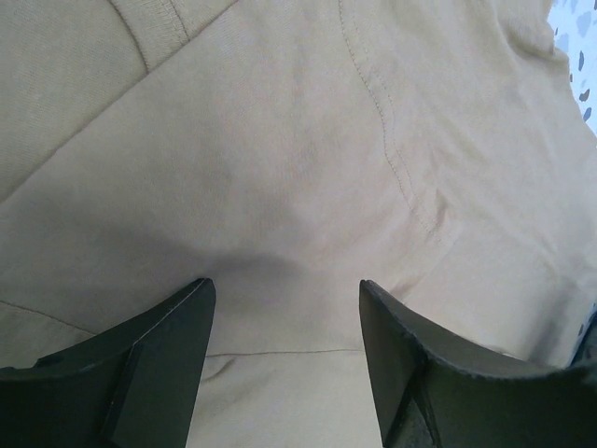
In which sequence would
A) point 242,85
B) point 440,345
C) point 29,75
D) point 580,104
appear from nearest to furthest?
1. point 440,345
2. point 29,75
3. point 242,85
4. point 580,104

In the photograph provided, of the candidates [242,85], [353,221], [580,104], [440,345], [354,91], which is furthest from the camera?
[580,104]

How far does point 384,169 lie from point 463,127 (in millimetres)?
70

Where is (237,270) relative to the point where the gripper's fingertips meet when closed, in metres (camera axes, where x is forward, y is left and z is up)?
(0.010, 0.021, 0.006)

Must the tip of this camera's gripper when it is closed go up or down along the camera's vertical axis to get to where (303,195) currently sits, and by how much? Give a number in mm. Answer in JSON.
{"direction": "up", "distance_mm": 39}

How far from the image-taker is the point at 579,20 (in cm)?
27.4

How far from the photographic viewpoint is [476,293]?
0.290 meters

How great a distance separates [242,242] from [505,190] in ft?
0.709

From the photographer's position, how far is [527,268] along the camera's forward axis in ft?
1.097

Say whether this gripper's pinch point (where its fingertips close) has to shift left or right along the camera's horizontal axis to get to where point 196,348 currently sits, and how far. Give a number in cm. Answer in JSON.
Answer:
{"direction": "left", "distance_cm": 2.9}

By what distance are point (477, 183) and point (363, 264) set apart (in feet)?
0.359

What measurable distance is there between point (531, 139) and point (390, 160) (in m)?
0.156

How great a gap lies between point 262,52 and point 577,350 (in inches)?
23.47

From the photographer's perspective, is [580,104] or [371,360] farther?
[580,104]

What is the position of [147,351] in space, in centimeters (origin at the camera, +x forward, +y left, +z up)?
(8.5, 3.7, -2.9)

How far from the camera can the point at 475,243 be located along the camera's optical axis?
269mm

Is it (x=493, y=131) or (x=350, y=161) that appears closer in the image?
(x=350, y=161)

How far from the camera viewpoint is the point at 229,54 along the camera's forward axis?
0.133 meters

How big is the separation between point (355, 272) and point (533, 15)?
0.207 meters

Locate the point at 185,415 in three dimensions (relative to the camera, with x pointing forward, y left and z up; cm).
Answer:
(11.3, 3.7, -5.9)

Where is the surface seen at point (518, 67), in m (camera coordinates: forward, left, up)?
(0.242, -0.144, 0.107)

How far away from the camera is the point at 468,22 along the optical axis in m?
0.203

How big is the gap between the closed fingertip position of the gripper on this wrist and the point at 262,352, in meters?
0.050

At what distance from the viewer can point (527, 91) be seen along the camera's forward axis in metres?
0.256

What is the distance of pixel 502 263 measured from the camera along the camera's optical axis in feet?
0.993

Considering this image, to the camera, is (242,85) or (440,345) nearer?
(440,345)

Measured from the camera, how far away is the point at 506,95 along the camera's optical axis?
0.243m
